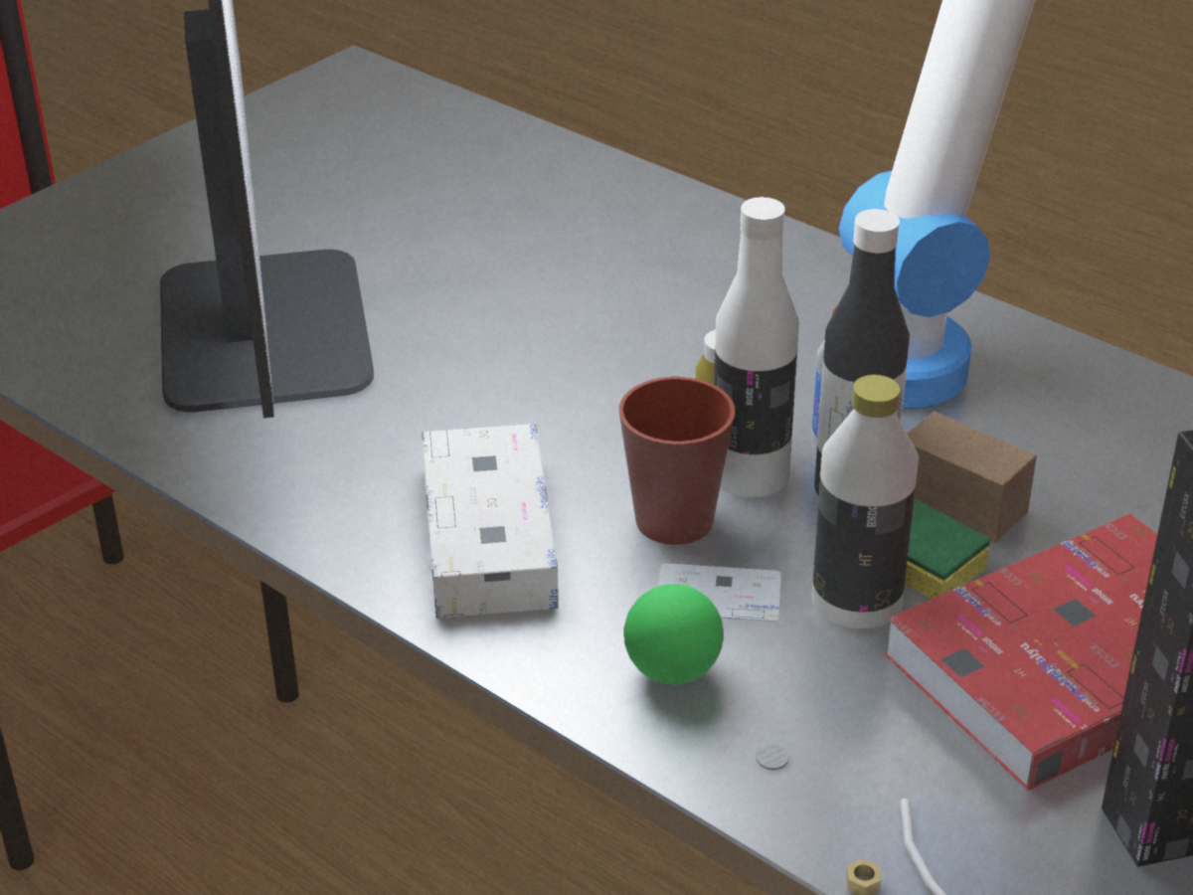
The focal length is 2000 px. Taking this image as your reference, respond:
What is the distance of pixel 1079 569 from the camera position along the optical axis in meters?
1.378

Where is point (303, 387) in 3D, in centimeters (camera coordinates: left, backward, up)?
(23.5, -160.1, 4.8)

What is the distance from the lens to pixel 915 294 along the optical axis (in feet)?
5.000

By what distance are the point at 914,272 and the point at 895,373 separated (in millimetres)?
126

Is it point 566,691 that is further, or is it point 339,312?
point 339,312

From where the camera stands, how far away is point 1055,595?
4.449 feet

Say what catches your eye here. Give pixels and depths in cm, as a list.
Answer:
- box [489, 521]: 141.6 cm
- book [1035, 649]: 131.2 cm

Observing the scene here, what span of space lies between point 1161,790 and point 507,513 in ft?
1.622

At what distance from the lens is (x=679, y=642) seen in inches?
50.91

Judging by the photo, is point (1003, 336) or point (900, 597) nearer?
point (900, 597)

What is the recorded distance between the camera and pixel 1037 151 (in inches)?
141.64

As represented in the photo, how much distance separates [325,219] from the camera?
6.025 feet

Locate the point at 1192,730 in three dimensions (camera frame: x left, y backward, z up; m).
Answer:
(-0.340, -1.140, -0.162)

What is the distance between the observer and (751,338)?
1.415m

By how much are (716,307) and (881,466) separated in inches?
17.18

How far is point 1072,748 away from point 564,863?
1.091 metres

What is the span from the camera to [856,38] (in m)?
3.983

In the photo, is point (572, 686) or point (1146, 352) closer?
point (572, 686)
